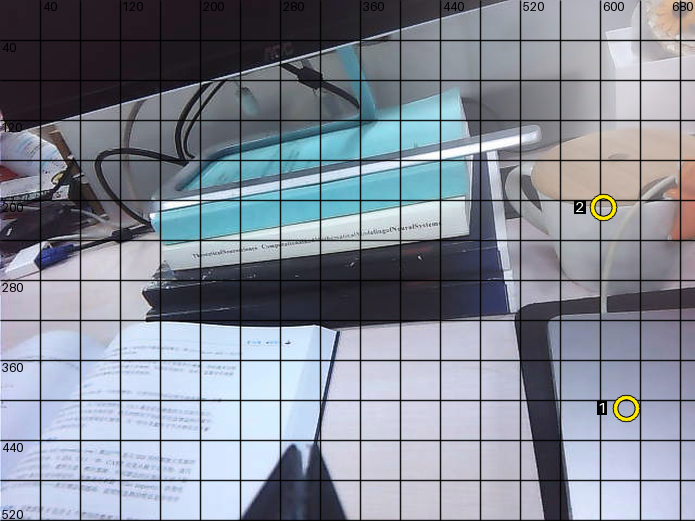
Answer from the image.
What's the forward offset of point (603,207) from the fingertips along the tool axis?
203mm

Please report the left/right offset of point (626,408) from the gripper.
132mm to the right

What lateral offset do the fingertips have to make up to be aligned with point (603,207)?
150mm to the right

